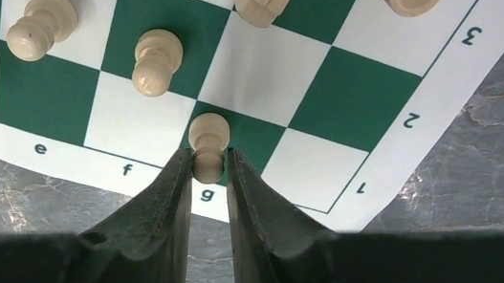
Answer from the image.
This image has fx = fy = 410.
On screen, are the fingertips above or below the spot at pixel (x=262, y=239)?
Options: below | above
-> above
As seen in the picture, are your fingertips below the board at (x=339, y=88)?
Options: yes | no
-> yes
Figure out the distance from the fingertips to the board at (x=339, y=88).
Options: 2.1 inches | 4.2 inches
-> 2.1 inches
